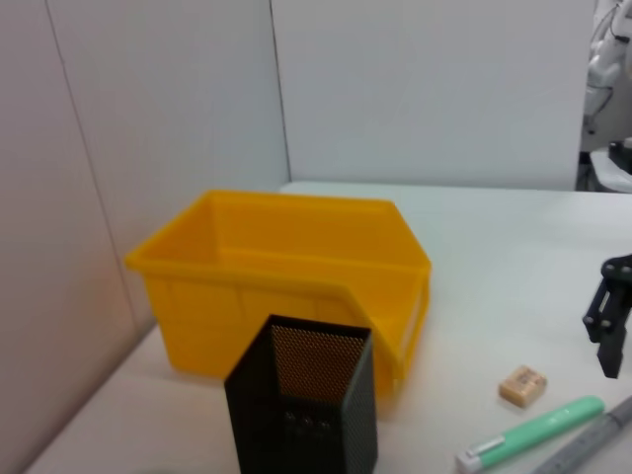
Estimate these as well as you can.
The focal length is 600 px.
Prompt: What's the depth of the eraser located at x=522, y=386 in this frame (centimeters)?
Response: 45.8 centimeters

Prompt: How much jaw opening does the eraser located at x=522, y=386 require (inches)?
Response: 1.3 inches

